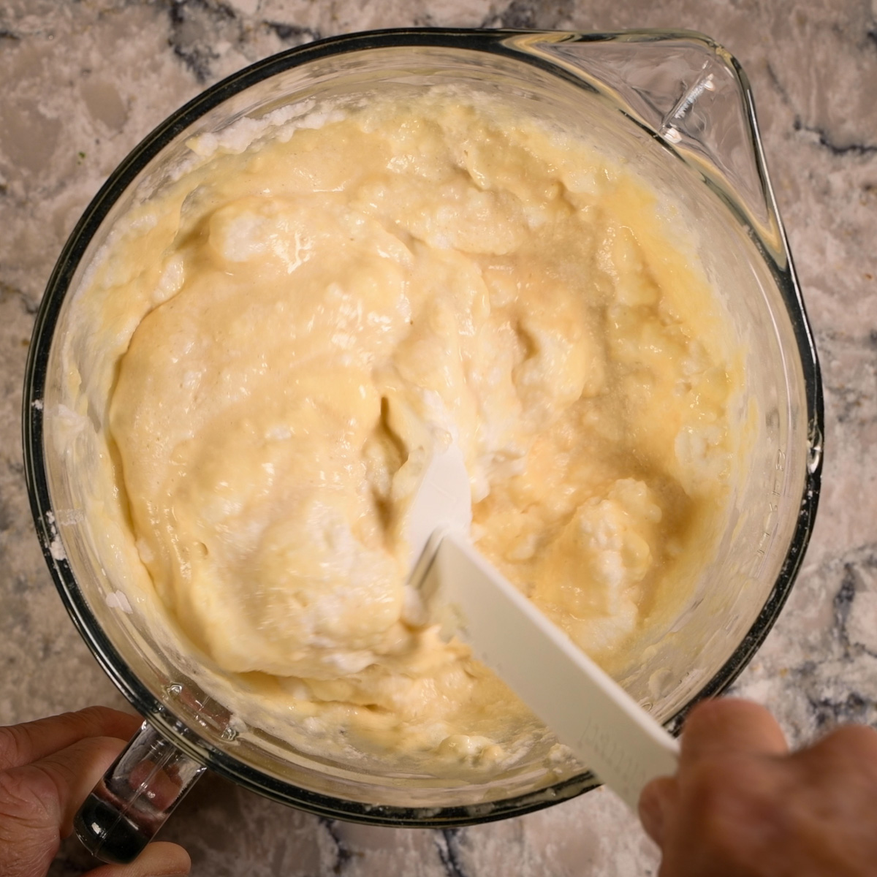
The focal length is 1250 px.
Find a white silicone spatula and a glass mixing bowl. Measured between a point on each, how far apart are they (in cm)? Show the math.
White silicone spatula: at (530, 642), depth ≈ 30.5 cm
Glass mixing bowl: at (742, 263), depth ≈ 34.7 cm
Gap across the image ≈ 11.6 cm
Depth gap = 34.7 - 30.5 = 4.2 cm
Total distance = sqrt(gap across the image^2 + depth gap^2) = sqrt(11.6^2 + 4.2^2) = 12.3 cm
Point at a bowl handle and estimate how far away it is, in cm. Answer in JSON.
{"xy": [134, 797], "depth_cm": 31.7}
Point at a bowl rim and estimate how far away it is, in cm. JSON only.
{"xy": [40, 464], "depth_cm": 31.1}
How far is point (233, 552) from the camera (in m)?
0.335
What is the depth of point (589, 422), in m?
0.369
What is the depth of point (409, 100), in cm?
35.7
